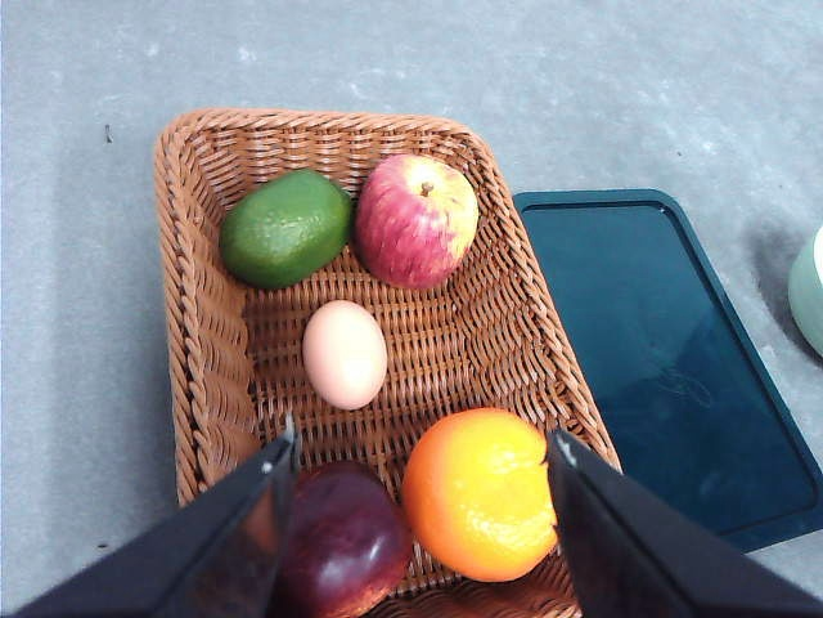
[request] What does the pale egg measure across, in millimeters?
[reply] 43 millimetres
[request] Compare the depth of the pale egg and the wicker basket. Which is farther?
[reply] the pale egg
